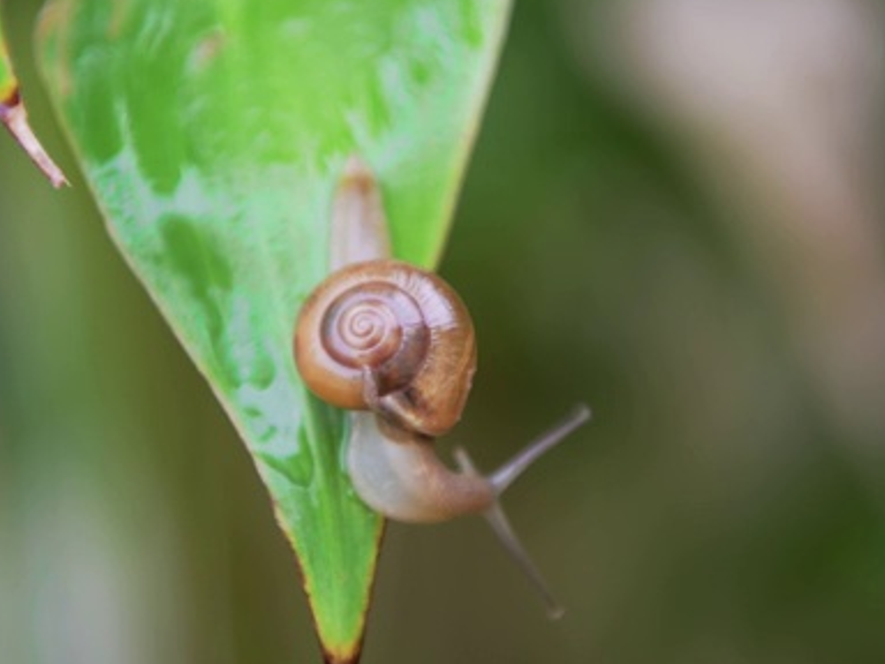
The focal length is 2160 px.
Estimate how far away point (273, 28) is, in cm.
14.5
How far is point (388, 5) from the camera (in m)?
0.146
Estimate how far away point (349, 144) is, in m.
0.144
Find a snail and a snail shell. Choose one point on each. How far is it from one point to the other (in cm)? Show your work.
Snail: pixel (404, 379), depth ≈ 17.1 cm
Snail shell: pixel (388, 344), depth ≈ 16.4 cm
Offset in the image plane ≈ 0.3 cm
Depth offset = 17.1 - 16.4 = 0.7 cm
Total distance = sqrt(offset in the image plane^2 + depth offset^2) = sqrt(0.3^2 + 0.7^2) = 0.8 cm
